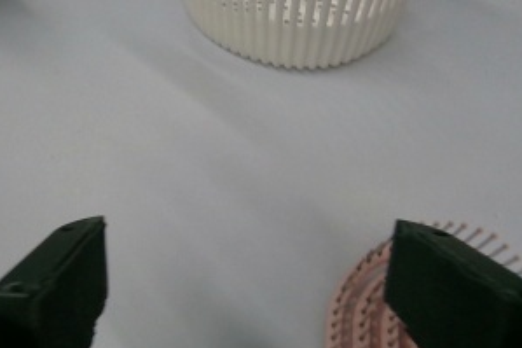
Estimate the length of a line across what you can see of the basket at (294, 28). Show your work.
Real size ≈ 11.1 cm
Edges: (206, 34), (388, 34)
Size in the image = 388 − 206 = 182 px
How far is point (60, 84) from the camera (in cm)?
24.4
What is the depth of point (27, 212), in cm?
19.3
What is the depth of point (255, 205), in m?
0.183
